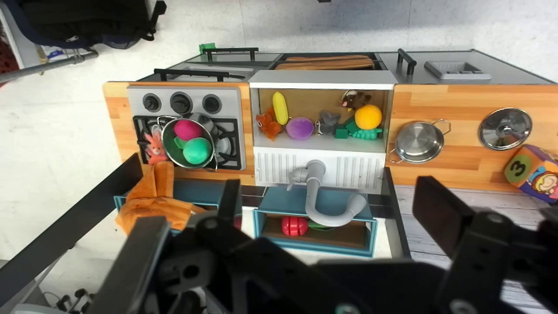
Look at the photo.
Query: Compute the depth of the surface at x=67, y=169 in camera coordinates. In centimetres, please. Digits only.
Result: 186.9
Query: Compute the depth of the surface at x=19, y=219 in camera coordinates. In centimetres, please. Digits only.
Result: 214.8
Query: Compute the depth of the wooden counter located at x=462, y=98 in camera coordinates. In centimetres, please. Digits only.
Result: 66.8
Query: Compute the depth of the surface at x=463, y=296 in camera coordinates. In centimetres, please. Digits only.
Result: 7.2
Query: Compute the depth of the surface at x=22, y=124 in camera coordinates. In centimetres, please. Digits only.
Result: 179.1
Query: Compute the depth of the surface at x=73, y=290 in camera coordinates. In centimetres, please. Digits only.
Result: 246.7
